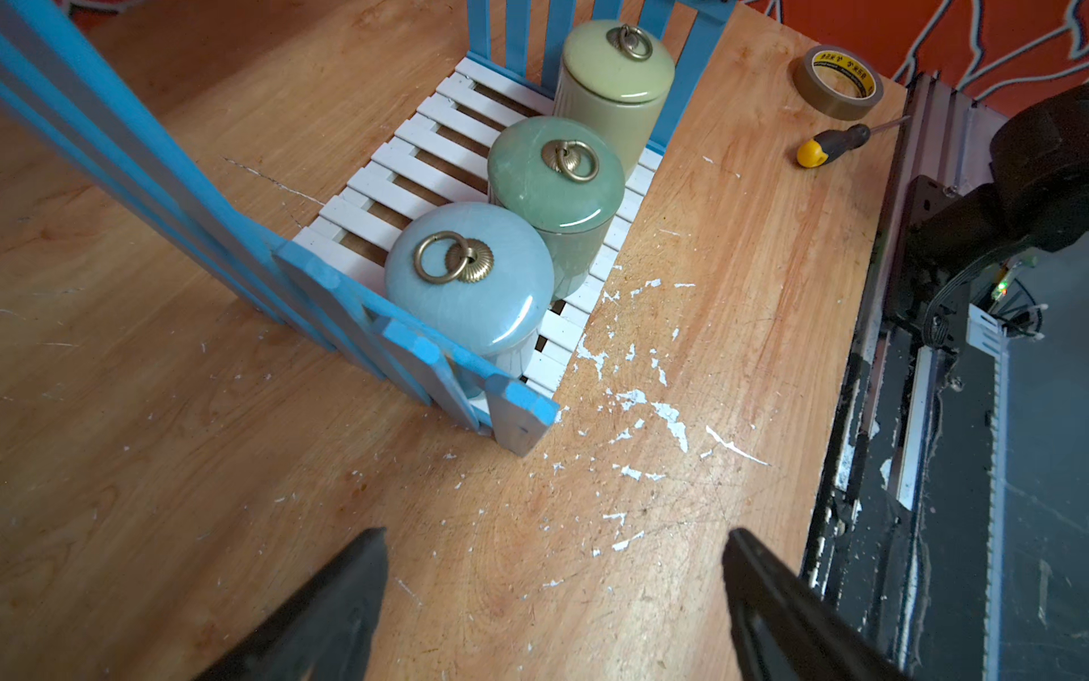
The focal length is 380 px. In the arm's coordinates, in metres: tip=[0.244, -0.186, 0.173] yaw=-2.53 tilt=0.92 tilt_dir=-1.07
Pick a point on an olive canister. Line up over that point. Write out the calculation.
Olive canister: pixel (618, 62)
Going straight down, the gripper lands at: (516, 530)
Gap right in the image: about 0.051 m
Gap up in the image: about 0.255 m
Image right, in the arm's axes = (cos(yaw), sin(yaw)) = (cos(-2.53), sin(-2.53)) = (-0.819, -0.574)
Image up, in the arm's axes = (-sin(yaw), cos(yaw)) = (0.574, -0.819)
Move = gap right * image right + gap up * image up = 0.051 * (-0.819, -0.574) + 0.255 * (0.574, -0.819) = (0.105, -0.238) m
Goal = tip + move = (0.244, -0.186) + (0.105, -0.238) = (0.349, -0.424) m
Length of the move = sqrt(0.105^2 + (-0.238)^2) = 0.260 m
Lined up before moving (within 0.02 m)? 0.260 >= 0.02, so no
